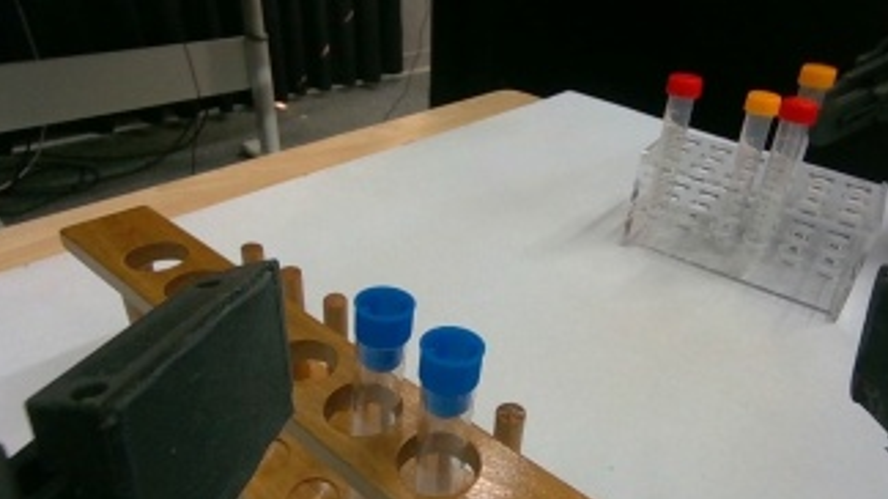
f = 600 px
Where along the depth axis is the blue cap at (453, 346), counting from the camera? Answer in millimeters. Around 150 mm.
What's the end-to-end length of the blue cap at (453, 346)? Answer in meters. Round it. around 0.02 m
